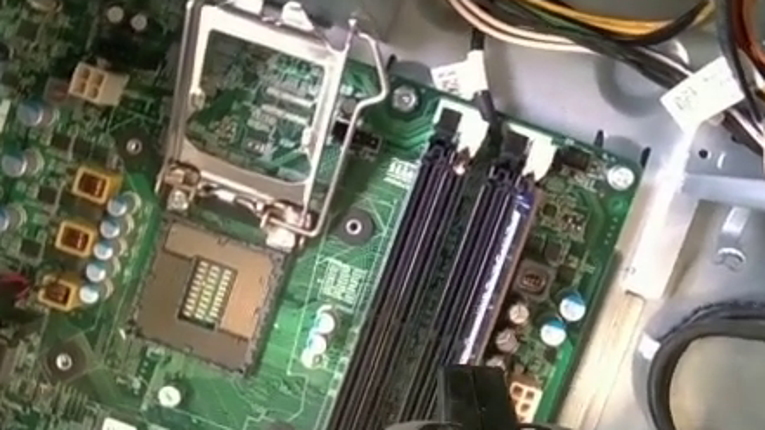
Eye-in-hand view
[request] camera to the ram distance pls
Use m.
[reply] Close to 0.196 m.
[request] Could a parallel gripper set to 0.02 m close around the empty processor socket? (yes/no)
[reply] no
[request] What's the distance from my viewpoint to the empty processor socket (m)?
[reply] 0.220 m or so.
